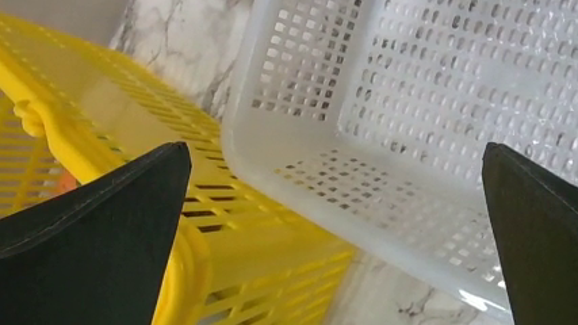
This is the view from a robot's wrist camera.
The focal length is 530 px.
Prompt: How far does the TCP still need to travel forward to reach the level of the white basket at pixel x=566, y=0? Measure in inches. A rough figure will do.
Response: 9 inches.

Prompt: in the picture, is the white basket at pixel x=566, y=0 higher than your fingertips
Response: Yes.

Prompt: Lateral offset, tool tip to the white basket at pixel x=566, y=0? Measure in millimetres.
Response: Right: 163 millimetres.

